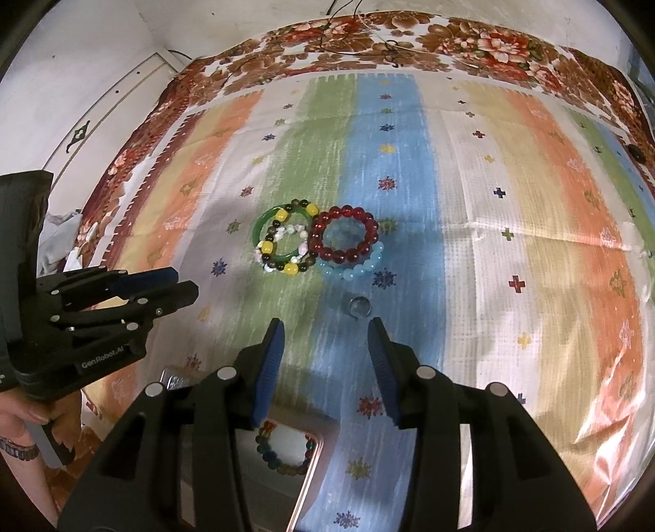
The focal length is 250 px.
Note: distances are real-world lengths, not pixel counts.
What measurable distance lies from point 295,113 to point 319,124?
2.98 inches

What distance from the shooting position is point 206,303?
0.267 meters

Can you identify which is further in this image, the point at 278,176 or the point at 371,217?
the point at 278,176

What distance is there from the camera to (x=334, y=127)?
0.354m

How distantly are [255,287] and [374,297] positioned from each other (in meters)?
0.126

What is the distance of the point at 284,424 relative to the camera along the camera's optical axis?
13.2 centimetres

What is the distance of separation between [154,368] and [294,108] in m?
0.486

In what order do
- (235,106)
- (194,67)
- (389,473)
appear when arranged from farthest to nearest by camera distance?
(194,67) > (235,106) > (389,473)

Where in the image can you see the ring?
(362, 305)

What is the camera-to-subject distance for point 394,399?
0.224 feet

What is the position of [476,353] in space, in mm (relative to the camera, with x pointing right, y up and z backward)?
(129, -77, -181)

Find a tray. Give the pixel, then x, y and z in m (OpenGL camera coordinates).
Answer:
(311, 470), at (-0.009, -0.126, -0.116)

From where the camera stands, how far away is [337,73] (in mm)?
456

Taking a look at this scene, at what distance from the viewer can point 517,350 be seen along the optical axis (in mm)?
171

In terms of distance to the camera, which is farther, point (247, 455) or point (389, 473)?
point (247, 455)

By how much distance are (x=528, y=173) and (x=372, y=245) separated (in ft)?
0.835

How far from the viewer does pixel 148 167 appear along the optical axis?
0.479 meters

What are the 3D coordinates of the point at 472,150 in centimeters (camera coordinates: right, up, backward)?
(20.0, 15.8, -27.8)

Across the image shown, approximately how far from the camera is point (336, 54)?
1.706ft
